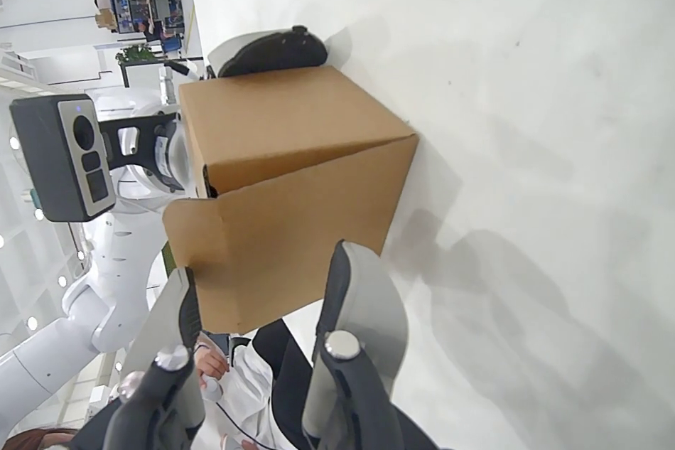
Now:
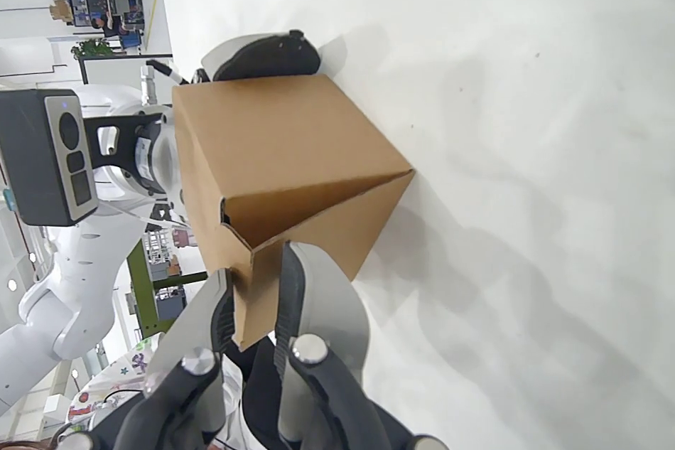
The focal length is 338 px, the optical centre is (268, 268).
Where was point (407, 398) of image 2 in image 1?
[417, 398]
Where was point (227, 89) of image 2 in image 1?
[231, 84]
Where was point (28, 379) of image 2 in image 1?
[68, 369]
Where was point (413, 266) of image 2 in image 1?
[418, 261]
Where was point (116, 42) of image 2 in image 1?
[158, 46]
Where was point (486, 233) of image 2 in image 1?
[485, 225]
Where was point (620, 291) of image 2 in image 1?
[621, 286]
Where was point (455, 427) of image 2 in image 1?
[462, 430]
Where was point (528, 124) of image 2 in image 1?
[522, 107]
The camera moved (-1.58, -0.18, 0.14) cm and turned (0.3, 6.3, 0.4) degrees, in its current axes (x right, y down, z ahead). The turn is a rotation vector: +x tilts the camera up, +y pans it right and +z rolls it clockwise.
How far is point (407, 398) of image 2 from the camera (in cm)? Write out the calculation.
Match in image 1: (417, 398)
Lens distortion: small
Without the rotation = (417, 398) rotated by (-0.3, -6.3, -0.4) degrees = (376, 394)
Disparity in x = 376 - 407 = -31 px
Pixels from centre = 376 - 268 = 108 px
Depth = (focal length * move right - pixels from centre * move ahead) / disparity = (338 * (-1.58) - 108 * 0.14) / (-31) = (-534.04 - 15.12) / (-31) = -549.16 / (-31) = 17.7 cm
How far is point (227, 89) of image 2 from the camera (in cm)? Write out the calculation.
Match in image 1: (231, 84)
Lens distortion: small
Without the rotation = (231, 84) rotated by (-0.3, -6.3, -0.4) degrees = (192, 83)
Disparity in x = 192 - 227 = -35 px
Pixels from centre = 192 - 268 = -76 px
Depth = (focal length * move right - pixels from centre * move ahead) / disparity = (338 * (-1.58) - (-76) * 0.14) / (-35) = (-534.04 - (-10.64)) / (-35) = -523.4 / (-35) = 15.0 cm
